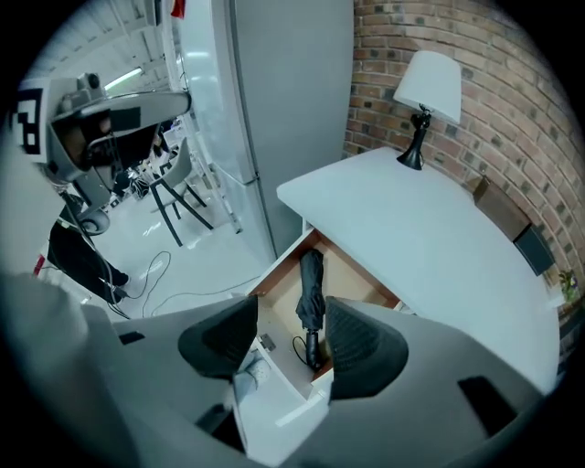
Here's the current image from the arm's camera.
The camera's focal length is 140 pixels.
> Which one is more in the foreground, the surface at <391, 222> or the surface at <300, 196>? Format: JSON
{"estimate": "surface at <391, 222>"}
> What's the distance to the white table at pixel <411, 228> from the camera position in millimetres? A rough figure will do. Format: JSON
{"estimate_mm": 196}
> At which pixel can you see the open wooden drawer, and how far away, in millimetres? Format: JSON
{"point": [273, 290], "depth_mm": 397}
